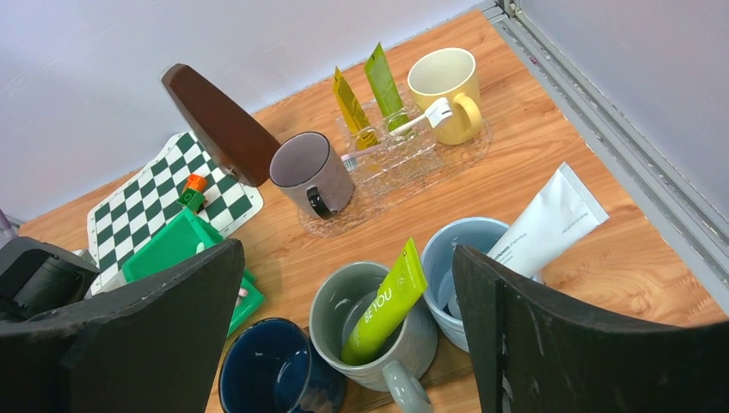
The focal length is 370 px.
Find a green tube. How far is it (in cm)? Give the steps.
Pixel: (403, 286)
Edges: (375, 298), (405, 316)
Span in the image = √((405 - 375)² + (316 - 298)²) = 35 px
Real span ≈ 2.8 cm
Distance = focal length · real span / span in the image = 370 · 2.8 / 35 = 29.6 cm
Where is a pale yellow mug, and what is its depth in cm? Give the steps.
Pixel: (441, 77)
Edges: (414, 101), (479, 92)
Span in the image = √((479 - 414)² + (101 - 92)²) = 66 px
Real span ≈ 7.6 cm
Distance = focal length · real span / span in the image = 370 · 7.6 / 66 = 42.6 cm
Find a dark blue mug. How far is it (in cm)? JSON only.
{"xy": [277, 376], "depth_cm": 36.4}
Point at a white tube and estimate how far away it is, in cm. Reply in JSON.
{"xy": [563, 214], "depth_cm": 23.5}
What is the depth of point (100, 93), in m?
0.676
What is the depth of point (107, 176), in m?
0.822
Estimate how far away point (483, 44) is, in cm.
59.0
